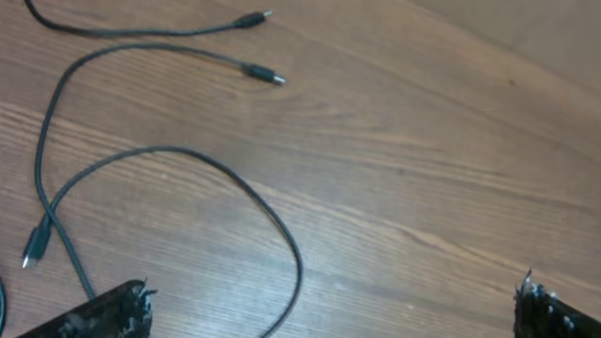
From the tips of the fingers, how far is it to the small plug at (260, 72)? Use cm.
36.7 centimetres
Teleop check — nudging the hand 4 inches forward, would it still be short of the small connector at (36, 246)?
yep
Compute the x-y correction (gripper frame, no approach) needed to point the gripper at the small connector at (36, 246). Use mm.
left: 232 millimetres, down: 107 millimetres
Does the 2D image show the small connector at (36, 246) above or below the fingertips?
above
